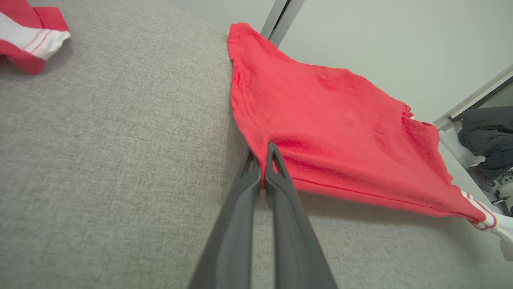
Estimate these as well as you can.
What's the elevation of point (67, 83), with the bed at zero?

0 mm.

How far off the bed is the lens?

128 mm.

